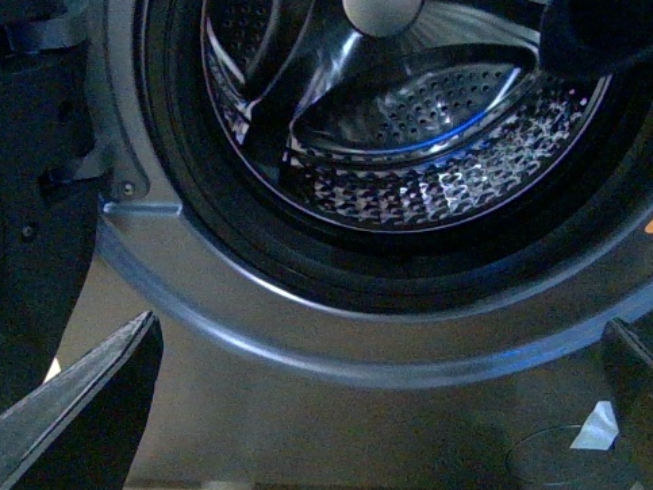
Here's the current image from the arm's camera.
is the drum located at [436, 143] behind the surface at [60, 412] depth-wise
Reply YES or NO.

YES

At what distance from the camera does the surface at [649, 222] appear?

roughly 40.7 cm

How far back from the surface at [376, 405] is the surface at [288, 482] along the optical axis?

roughly 9.8 cm

Depth ordering question: the surface at [54, 462] in front of the surface at [234, 205] relative to the camera? Reply YES or NO.

YES

Range to the surface at [169, 169]?

roughly 39.9 cm

How far is the surface at [649, 222] located from the drum located at [436, 143]?

roughly 38.2 cm

Length of the straight line joining the surface at [54, 462] and the surface at [288, 482]?

roughly 61.9 cm

